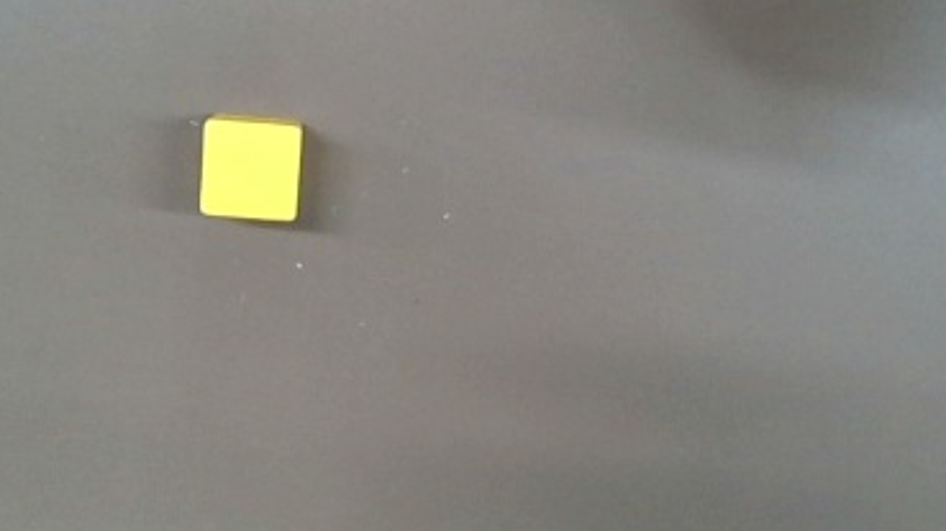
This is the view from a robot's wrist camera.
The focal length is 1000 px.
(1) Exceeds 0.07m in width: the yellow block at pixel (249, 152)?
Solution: no
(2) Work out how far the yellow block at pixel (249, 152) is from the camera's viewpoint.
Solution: In camera coordinates, the yellow block at pixel (249, 152) has a depth of 0.507m.
